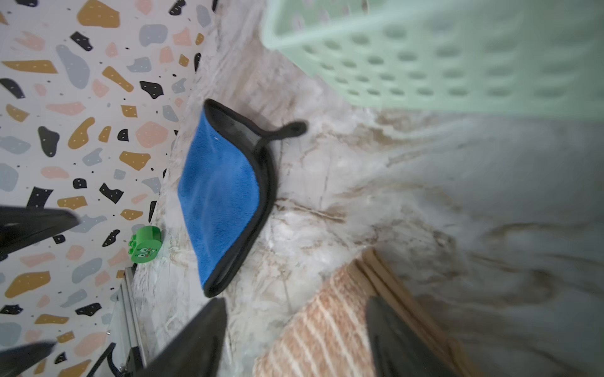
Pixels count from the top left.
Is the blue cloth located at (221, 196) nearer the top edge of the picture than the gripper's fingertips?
Yes.
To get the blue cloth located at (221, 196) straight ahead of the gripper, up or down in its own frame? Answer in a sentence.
It's down in the gripper's frame.
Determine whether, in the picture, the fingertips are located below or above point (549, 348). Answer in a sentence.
In the picture, the fingertips are above point (549, 348).
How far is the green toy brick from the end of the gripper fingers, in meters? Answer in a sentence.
Distance is 0.386 metres.
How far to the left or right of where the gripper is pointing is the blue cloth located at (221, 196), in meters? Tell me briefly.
0.085 metres left, approximately.
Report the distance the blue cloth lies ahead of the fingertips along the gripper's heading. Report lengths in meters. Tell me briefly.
Looks like 0.140 metres.
